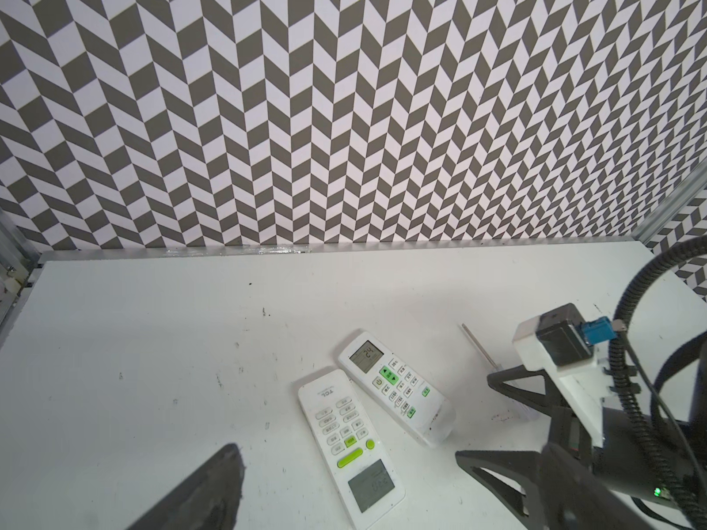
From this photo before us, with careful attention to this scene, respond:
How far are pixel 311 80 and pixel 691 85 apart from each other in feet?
1.948

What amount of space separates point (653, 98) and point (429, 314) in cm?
48.1

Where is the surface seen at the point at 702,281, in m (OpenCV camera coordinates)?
(0.798, 0.031, 0.602)

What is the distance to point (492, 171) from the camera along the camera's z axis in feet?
1.597

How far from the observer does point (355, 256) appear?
49.0cm

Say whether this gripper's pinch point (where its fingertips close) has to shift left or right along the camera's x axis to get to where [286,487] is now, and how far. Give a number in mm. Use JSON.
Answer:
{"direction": "left", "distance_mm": 70}

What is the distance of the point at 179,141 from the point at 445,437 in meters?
0.439

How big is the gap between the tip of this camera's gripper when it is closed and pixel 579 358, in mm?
181

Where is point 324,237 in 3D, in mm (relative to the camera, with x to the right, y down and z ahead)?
(-43, -39, 508)

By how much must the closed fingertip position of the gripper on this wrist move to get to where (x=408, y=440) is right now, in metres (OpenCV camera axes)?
(0.052, 0.122, 0.219)

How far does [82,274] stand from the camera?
40.3 cm

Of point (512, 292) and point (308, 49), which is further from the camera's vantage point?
point (512, 292)

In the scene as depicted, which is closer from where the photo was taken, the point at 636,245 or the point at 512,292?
the point at 512,292

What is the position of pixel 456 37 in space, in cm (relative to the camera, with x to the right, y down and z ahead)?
(12.0, -24.4, 35.1)

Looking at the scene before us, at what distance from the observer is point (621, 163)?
527 mm

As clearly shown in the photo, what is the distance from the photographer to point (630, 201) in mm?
602

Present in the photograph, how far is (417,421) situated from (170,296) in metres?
0.335

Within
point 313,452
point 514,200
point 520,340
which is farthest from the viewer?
point 514,200

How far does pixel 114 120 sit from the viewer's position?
357 mm

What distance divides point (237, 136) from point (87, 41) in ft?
0.439

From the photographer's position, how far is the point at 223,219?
455 mm

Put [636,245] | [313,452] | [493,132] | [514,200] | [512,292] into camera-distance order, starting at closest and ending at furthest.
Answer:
[313,452] < [493,132] < [512,292] < [514,200] < [636,245]

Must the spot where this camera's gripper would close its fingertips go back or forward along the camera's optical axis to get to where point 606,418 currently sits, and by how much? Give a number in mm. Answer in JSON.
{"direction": "forward", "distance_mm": 111}

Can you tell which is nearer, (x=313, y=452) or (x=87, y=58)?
(x=313, y=452)

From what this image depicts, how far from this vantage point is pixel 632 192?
58.5 centimetres

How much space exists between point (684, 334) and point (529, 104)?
49.3 cm

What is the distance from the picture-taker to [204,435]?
0.955 ft
